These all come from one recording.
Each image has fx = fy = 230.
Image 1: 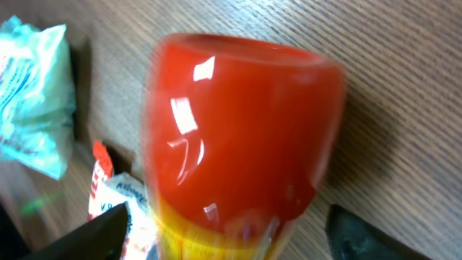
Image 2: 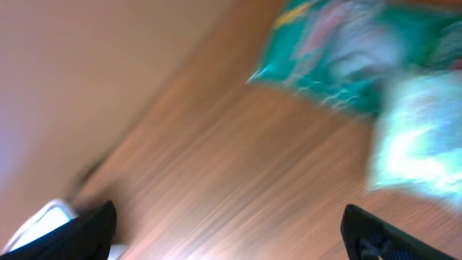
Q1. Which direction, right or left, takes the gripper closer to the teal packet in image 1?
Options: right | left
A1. left

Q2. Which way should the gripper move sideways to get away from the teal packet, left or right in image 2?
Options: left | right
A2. left

